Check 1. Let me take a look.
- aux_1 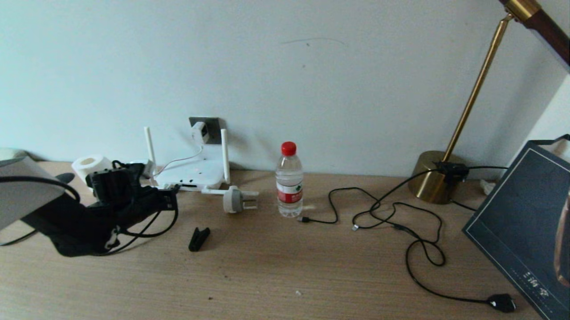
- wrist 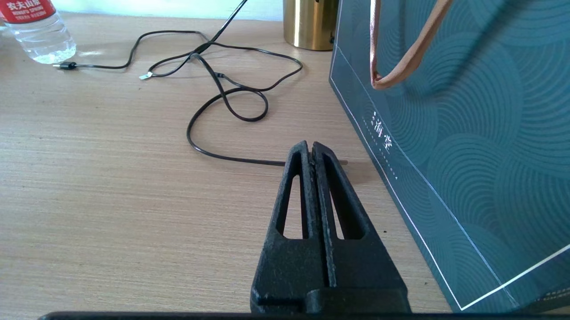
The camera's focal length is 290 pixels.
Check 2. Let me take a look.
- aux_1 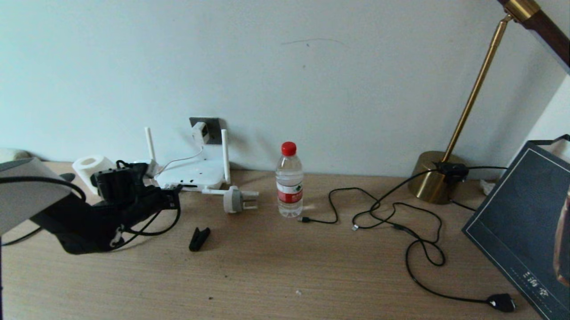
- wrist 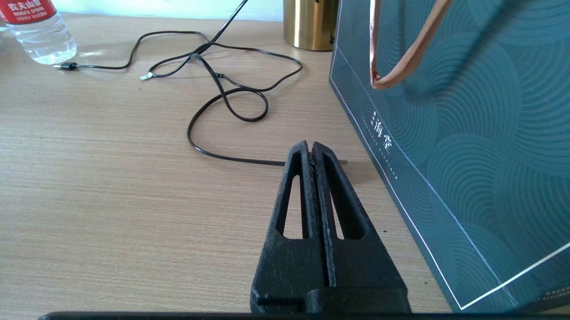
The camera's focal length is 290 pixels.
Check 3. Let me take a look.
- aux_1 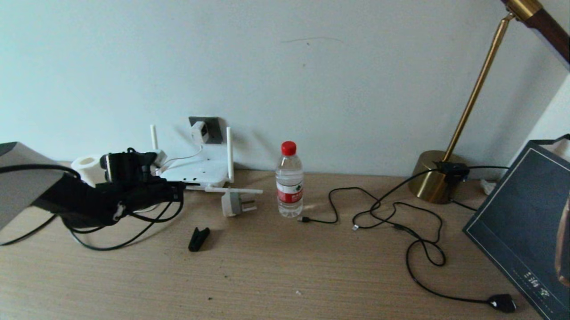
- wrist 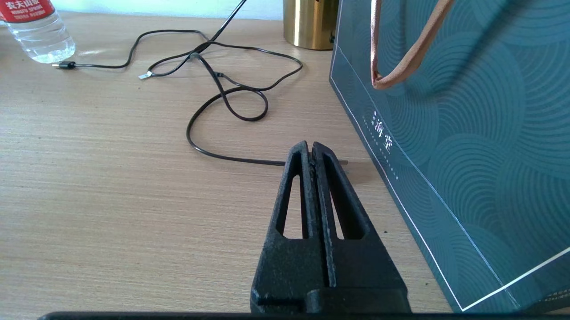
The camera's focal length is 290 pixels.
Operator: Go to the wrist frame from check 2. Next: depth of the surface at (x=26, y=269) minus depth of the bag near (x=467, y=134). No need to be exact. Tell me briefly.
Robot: Looks like 2 inches.
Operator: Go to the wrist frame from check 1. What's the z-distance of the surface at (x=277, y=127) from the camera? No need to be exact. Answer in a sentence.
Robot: That's 14 inches.
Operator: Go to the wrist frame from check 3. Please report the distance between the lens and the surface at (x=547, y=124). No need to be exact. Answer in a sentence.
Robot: I'd estimate 5 inches.
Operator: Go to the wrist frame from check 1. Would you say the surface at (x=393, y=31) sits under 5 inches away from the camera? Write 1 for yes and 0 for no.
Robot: 0
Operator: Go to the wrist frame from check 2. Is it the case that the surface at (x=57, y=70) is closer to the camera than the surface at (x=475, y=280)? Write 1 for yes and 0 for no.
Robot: 0
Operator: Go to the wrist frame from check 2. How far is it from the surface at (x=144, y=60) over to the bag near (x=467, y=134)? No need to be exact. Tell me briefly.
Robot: Roughly 19 inches in a straight line.
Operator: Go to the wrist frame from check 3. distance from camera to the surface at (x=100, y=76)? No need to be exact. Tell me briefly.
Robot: About 17 inches.
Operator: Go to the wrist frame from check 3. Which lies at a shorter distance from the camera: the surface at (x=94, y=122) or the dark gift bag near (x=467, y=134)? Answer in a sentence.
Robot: Pretty sure it's the dark gift bag near (x=467, y=134).
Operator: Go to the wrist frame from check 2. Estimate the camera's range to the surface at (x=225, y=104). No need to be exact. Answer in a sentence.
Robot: The depth is 15 inches.
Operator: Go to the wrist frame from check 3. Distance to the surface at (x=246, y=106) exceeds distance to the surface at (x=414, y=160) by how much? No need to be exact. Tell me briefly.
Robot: Around 6 inches deeper.
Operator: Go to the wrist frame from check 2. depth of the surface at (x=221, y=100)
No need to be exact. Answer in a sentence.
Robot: The camera is 16 inches from the surface at (x=221, y=100).
